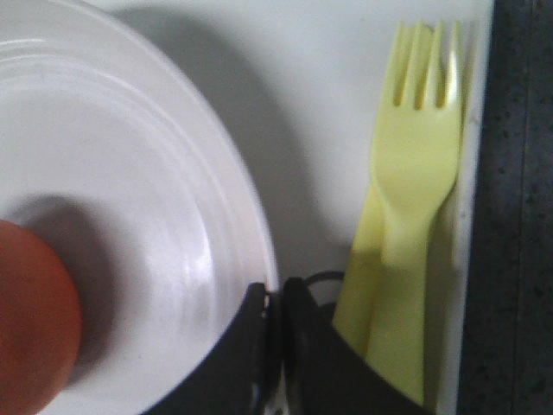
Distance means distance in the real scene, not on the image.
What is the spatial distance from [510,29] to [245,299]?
0.12 m

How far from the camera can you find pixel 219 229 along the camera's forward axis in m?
0.15

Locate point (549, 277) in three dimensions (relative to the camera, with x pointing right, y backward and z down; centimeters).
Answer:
(8.0, -12.4, 2.3)

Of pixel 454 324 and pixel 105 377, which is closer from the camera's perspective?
pixel 454 324

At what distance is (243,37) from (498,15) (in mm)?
88

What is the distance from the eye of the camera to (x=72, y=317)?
15.0cm

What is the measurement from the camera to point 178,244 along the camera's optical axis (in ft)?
0.50

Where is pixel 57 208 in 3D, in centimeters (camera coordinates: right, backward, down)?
(-8.1, -16.0, 0.4)

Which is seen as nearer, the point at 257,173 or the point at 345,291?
the point at 345,291

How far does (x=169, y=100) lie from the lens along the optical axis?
5.65 inches

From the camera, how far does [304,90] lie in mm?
155

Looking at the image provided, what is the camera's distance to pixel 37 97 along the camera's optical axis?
15.9cm

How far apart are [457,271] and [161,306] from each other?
0.10m

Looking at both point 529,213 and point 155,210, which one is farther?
point 155,210

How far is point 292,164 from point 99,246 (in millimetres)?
77

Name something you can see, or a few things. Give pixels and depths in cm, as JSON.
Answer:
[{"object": "tray", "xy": [329, 103], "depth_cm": 15.2}, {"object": "orange", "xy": [30, 320], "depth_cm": 13.3}, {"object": "plate", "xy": [130, 174], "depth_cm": 15.5}, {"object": "yellow fork", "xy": [415, 174], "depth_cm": 12.9}]

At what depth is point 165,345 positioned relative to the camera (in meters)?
0.15

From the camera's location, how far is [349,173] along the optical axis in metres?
0.15
